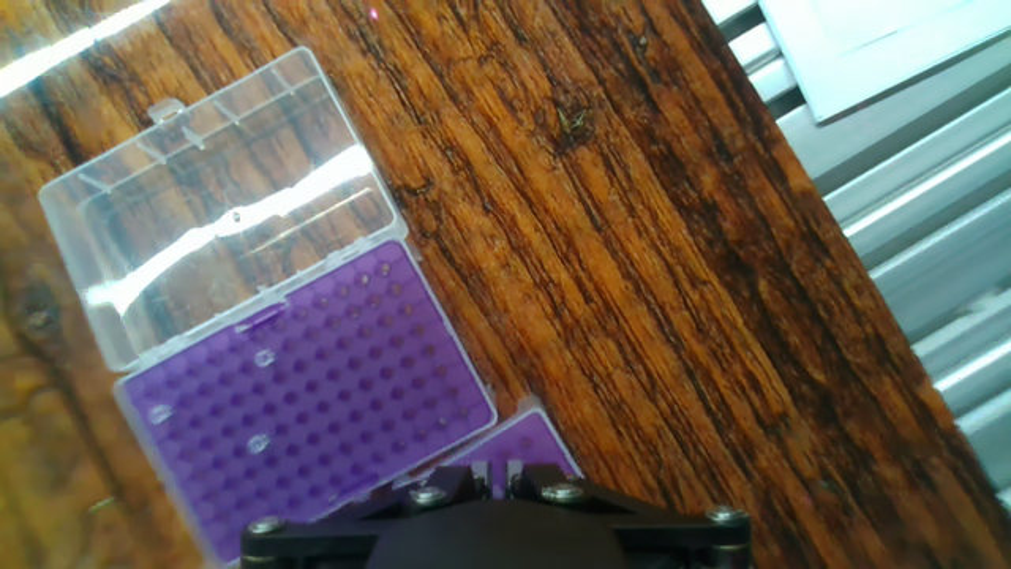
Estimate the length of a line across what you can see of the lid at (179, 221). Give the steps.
Physical size ≈ 13.7 cm
Edge pixels: (71, 276), (355, 133)
Size in the image = √((355 − 71)² + (276 − 133)²) = 318 px
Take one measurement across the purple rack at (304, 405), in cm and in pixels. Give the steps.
Physical size ≈ 12.2 cm
Edge pixels: (164, 478), (450, 328)
Size in the image = √((450 − 164)² + (478 − 328)²) = 323 px
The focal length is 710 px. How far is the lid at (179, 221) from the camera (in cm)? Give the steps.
Depth = focal length × physical size / size in the image = 710 × 13.7 / 318 = 30.6 cm
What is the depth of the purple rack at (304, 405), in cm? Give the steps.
Depth = focal length × physical size / size in the image = 710 × 12.2 / 323 = 26.8 cm
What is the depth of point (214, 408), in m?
0.27
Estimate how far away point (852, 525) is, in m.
0.32
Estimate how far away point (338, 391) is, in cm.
27.1
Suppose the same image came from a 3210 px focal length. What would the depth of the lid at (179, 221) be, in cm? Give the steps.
Depth = focal length × physical size / size in the image = 3210 × 13.7 / 318 = 138.3 cm
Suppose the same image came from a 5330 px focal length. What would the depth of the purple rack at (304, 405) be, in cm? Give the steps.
Depth = focal length × physical size / size in the image = 5330 × 12.2 / 323 = 201.3 cm
